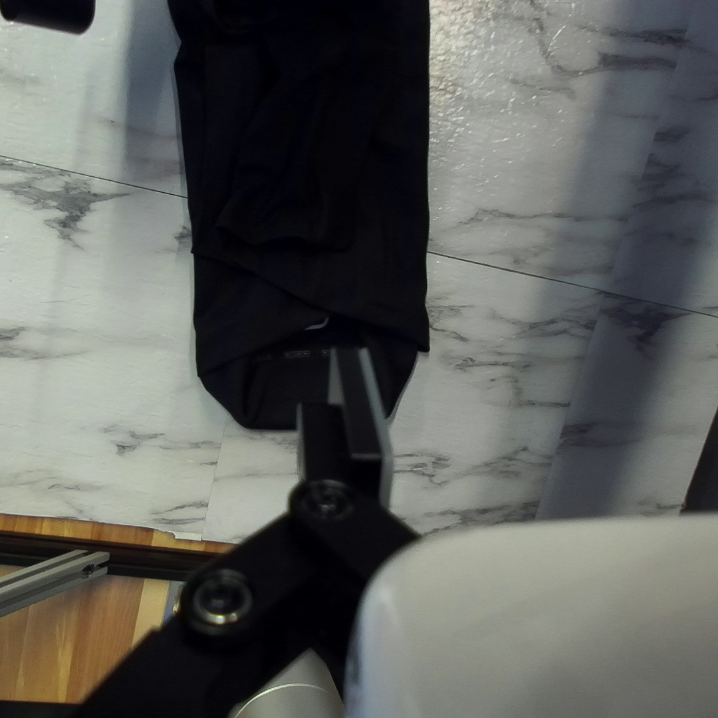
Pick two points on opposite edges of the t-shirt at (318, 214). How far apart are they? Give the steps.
Physical size ≈ 18.8 cm
Endpoints: (189, 214), (428, 214)
Size in the image = 428 - 189 = 239 px
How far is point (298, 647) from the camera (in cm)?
10.4
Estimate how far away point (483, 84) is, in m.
0.551
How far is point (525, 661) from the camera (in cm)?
6.6
